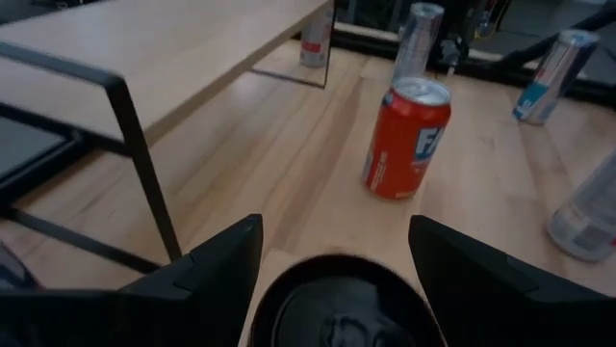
Q1. What's the minimum gripper opening that fits around the red can at (406, 140)? (in m) Digits only.
A1. 0.063

Q2. What's the physical length of the red can at (406, 140)? (in m) Digits only.
A2. 0.128

